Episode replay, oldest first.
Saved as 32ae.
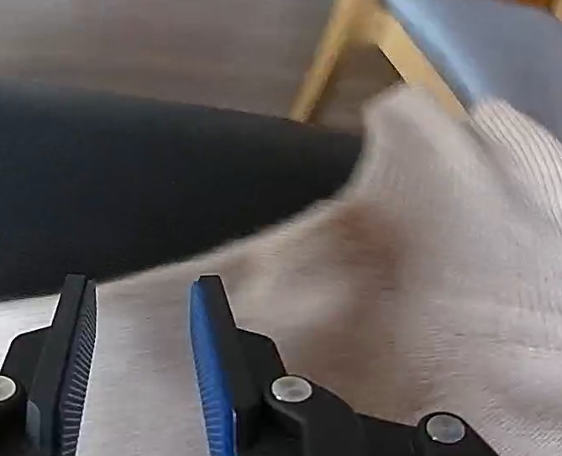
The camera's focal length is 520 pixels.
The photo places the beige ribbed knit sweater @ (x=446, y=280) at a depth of 172 mm.
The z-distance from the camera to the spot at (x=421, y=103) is 237 mm.
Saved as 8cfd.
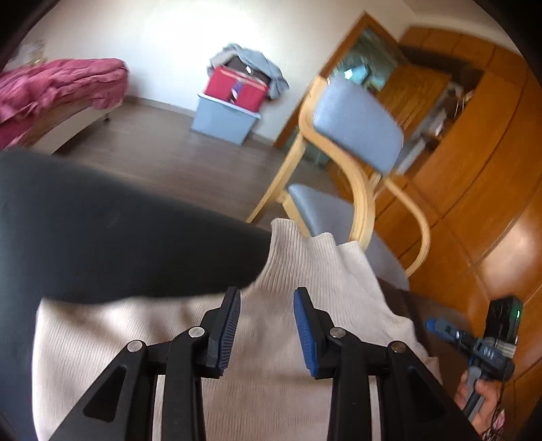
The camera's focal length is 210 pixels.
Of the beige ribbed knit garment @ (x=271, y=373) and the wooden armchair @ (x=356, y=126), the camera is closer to the beige ribbed knit garment.
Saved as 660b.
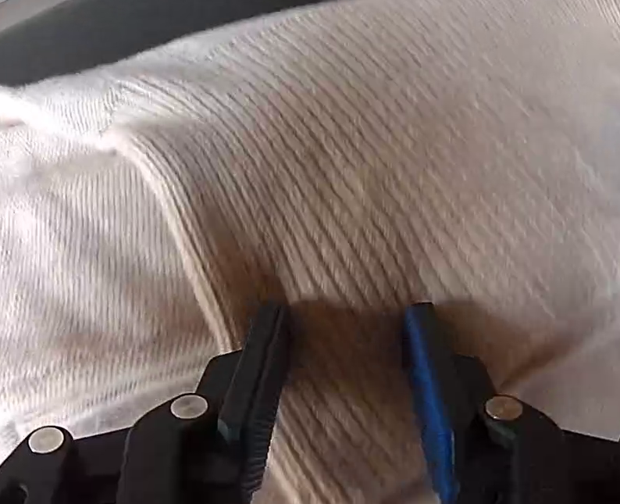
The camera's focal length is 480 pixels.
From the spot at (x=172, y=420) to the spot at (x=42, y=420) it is 77 mm.
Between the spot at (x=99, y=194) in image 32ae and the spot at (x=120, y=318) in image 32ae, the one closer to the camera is the spot at (x=120, y=318) in image 32ae.
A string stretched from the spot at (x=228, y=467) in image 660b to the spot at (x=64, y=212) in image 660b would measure 130 mm.
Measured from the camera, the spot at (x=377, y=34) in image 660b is 178 mm away.
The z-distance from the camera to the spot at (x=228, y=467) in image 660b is 73 mm.
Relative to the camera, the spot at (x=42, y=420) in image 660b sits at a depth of 122 mm.
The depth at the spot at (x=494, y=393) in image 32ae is 152 mm.
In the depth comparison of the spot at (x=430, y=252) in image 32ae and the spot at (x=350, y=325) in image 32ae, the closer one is the spot at (x=350, y=325) in image 32ae.
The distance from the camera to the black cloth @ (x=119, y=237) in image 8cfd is 160 mm.
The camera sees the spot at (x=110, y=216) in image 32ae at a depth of 162 mm.
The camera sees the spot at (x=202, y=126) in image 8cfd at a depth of 1634 mm.
